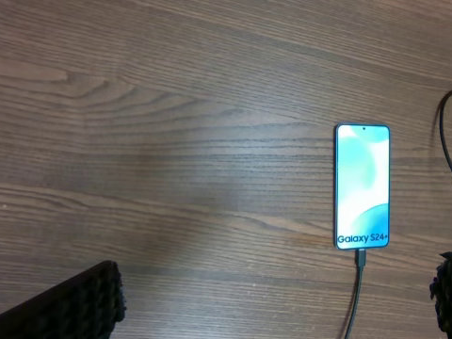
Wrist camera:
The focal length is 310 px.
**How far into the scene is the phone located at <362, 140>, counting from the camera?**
38.7 cm

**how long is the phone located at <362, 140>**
15.7 cm

